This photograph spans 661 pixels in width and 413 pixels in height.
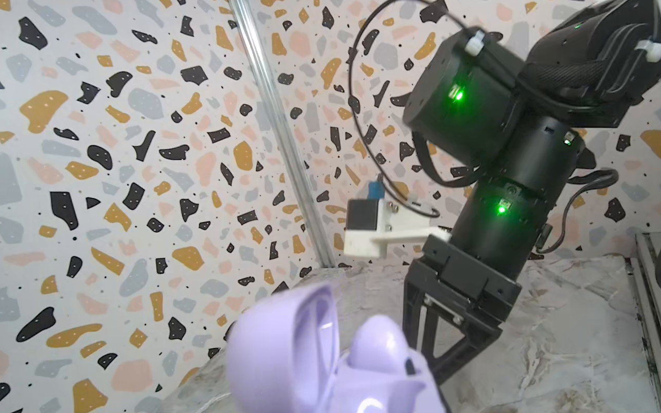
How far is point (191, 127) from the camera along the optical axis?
30.69 inches

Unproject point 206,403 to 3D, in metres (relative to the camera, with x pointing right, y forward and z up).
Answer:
(-0.194, 0.597, -0.298)

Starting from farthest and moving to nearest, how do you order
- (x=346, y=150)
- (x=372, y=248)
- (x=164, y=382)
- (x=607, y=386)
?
(x=346, y=150) → (x=164, y=382) → (x=607, y=386) → (x=372, y=248)

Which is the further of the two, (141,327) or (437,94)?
(141,327)

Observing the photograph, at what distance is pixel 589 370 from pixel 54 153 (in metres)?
0.80

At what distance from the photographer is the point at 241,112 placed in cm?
87.5

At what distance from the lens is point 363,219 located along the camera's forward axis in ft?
0.93

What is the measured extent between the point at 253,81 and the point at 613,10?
0.82 meters

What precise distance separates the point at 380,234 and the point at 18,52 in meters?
0.63

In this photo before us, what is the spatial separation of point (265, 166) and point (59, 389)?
1.766 feet

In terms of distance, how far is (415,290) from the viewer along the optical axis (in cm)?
22.6

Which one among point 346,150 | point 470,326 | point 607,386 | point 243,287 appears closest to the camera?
point 470,326

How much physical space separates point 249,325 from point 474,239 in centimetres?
20.3

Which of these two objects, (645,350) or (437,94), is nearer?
(437,94)

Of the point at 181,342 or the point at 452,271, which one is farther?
the point at 181,342

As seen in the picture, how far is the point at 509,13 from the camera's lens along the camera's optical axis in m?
0.60

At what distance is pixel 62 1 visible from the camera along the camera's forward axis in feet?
2.09

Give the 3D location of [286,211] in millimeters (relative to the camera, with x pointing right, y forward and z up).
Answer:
(-110, 948, -14)

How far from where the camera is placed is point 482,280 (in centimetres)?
20.7

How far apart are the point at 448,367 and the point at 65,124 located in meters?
0.67

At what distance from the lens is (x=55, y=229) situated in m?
0.60

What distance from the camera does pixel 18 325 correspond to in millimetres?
557

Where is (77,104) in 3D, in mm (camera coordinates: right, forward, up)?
(-404, 637, 155)
